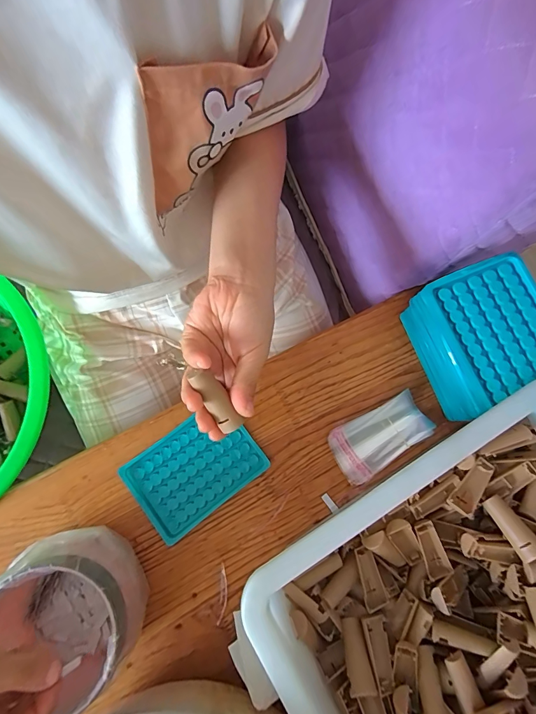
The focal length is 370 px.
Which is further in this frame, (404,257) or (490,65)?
(404,257)

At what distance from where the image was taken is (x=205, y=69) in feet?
0.71

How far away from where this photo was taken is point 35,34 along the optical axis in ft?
0.59

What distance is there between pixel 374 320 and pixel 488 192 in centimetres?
18.0

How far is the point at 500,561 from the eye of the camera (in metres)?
0.31

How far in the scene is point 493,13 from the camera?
24.3 cm

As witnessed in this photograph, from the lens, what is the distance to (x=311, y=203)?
0.54m

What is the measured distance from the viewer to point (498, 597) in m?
0.33

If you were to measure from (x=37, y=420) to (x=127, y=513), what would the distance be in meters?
0.14

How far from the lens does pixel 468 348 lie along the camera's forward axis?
0.33 metres

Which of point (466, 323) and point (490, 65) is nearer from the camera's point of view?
point (490, 65)

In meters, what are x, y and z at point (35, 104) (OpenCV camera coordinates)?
(-0.128, -0.139, 0.200)

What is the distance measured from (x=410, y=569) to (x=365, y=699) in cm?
10.2

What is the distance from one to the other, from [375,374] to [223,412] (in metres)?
0.23

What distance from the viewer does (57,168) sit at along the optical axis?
0.777 ft

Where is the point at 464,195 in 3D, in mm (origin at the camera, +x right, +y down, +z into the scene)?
(162, -133, 300)

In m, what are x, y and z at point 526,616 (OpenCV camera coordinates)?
(0.204, 0.205, 0.293)

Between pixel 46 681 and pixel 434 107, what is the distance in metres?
0.51

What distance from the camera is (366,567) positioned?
327 millimetres

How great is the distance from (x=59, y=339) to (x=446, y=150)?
0.47m

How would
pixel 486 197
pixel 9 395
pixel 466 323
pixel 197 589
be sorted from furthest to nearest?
pixel 9 395 > pixel 197 589 > pixel 466 323 > pixel 486 197

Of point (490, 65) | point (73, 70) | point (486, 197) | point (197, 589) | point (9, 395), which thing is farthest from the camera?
point (9, 395)

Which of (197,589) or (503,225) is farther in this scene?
(197,589)
